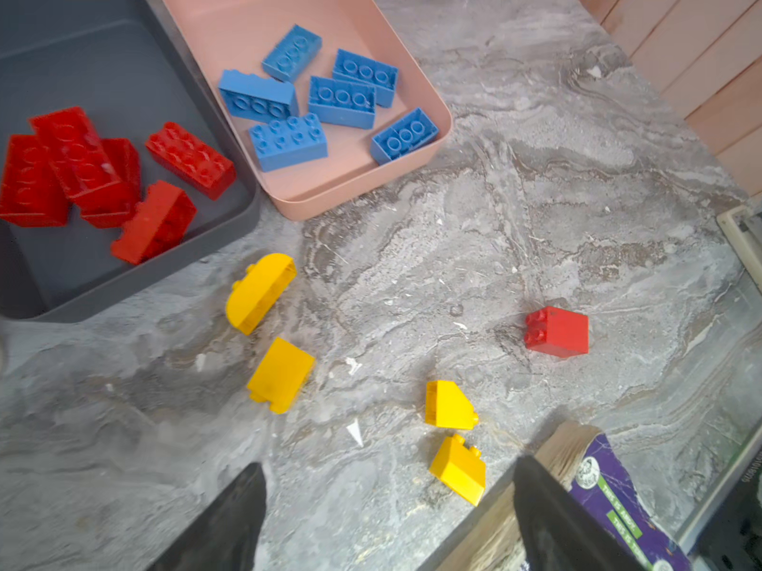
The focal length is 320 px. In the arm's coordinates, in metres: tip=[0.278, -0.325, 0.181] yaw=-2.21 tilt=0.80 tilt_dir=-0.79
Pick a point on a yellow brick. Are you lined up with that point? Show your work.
Yellow brick: at (286, 365)
Where the gripper would land if it went straight down: (355, 437)
Gap right in the image ≈ -0.052 m
Gap up in the image ≈ 0.048 m
Image right, in the arm's axes = (cos(yaw), sin(yaw)) = (cos(-2.21), sin(-2.21)) = (-0.597, -0.803)
Image up, in the arm's axes = (-sin(yaw), cos(yaw)) = (0.803, -0.597)
Move = gap right × image right + gap up × image up = -0.052 × (-0.597, -0.803) + 0.048 × (0.803, -0.597) = (0.070, 0.013) m
Target = tip + move = (0.278, -0.325) + (0.070, 0.013) = (0.348, -0.312) m
Distance to move = √(0.070² + 0.013²) = 0.071 m
Lined up (within 0.02 m)? 0.071 ≥ 0.02, so no
